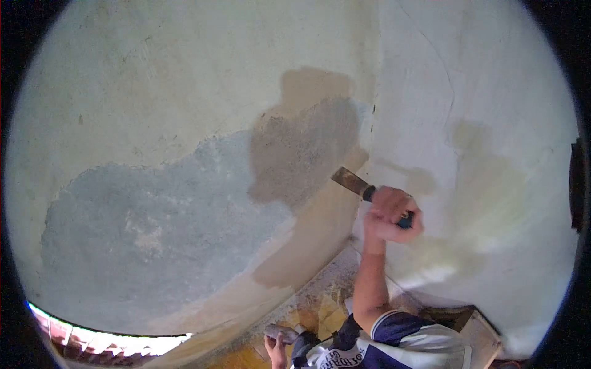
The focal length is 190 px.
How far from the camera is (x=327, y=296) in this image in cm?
132.7

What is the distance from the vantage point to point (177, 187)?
210mm

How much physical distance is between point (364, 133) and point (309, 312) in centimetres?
141.1

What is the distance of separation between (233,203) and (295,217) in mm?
228

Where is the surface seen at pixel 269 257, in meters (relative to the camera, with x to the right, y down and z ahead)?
(-0.081, 0.223, 0.553)

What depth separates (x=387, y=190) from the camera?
0.28 metres

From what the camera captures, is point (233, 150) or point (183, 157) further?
point (233, 150)

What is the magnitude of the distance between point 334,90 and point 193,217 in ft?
1.03

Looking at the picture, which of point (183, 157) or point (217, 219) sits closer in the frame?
point (183, 157)

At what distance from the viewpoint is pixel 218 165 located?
0.786ft

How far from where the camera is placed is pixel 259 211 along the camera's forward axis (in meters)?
0.37

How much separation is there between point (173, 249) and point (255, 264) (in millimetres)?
299

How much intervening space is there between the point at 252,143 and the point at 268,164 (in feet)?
0.19

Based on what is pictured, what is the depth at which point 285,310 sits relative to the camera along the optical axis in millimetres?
1275

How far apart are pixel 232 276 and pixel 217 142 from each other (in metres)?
0.39

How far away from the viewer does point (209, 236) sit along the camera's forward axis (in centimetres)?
30.9

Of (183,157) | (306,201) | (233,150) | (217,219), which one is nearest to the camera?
(183,157)

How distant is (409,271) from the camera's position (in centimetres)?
88.4

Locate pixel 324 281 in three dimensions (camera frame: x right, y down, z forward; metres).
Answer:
(0.232, 0.767, 1.373)

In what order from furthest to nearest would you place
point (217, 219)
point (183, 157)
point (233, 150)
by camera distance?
1. point (217, 219)
2. point (233, 150)
3. point (183, 157)

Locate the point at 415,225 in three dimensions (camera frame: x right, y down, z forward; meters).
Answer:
(0.180, 0.060, 0.240)

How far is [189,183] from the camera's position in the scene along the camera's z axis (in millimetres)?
221
